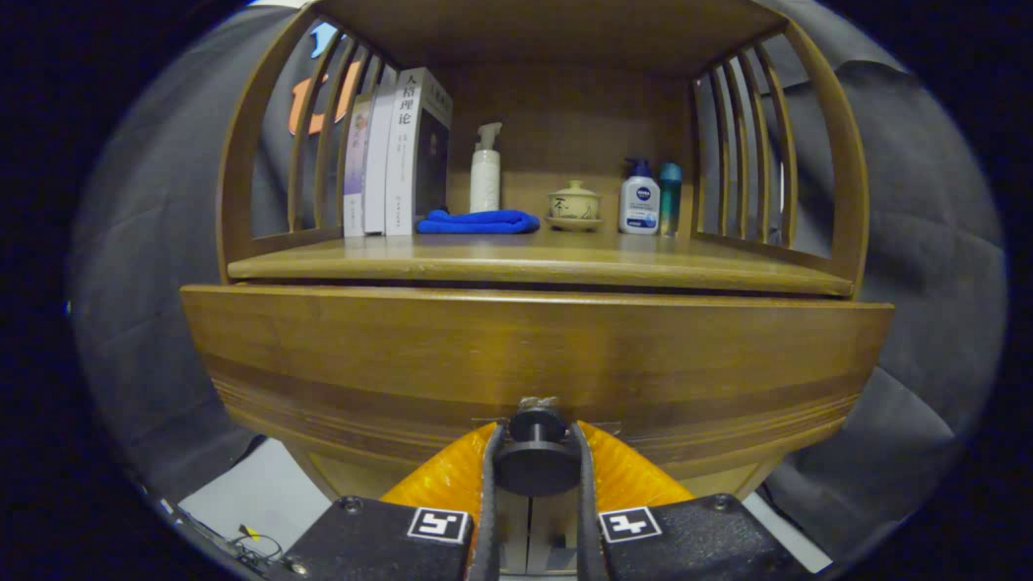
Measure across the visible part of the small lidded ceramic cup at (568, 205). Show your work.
True size ≈ 6.9 cm
Opposite edges: (549, 205), (599, 205)
Apparent size = 599 - 549 = 50 px
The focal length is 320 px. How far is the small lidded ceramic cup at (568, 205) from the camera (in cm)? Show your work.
Distance from the camera = focal length · true size / apparent size = 320 · 6.9 / 50 = 44.2 cm
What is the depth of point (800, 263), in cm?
23.5
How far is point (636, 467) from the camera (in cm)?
9.4
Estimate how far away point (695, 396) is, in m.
0.143
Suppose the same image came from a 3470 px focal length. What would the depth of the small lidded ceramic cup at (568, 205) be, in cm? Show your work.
Distance from the camera = focal length · true size / apparent size = 3470 · 6.9 / 50 = 478.9 cm
